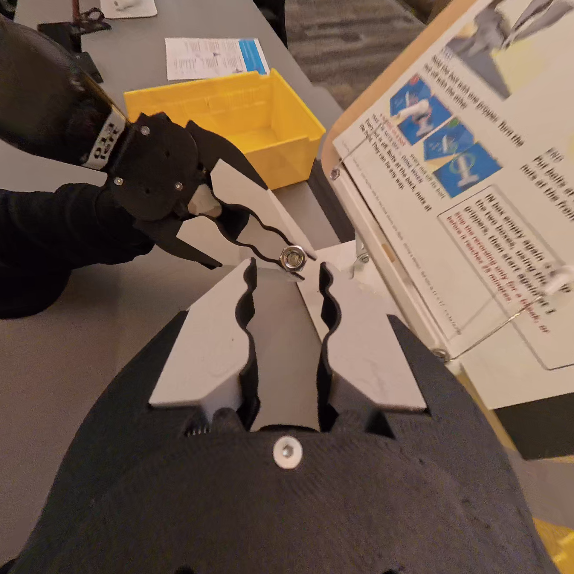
Of the two, the nut at column 292, row 258 and the yellow bin at column 273, row 124, the farther is the yellow bin.
From the lens, the tilted stand at column 385, row 248 is about 8.7 inches away.
Straight-line distance, the nut at column 292, row 258 to the tilted stand at column 385, row 248: 4.3 inches.
The spot at column 163, row 119 and the spot at column 478, row 49 differ in depth, and the closer of them is the spot at column 163, row 119.
In terms of distance to the camera, between the spot at column 102, row 563 and the spot at column 173, row 195 the larger belongs to the spot at column 173, row 195.
Straight-line distance, the spot at column 65, row 119 to the yellow bin at column 273, row 124: 21.0 inches.
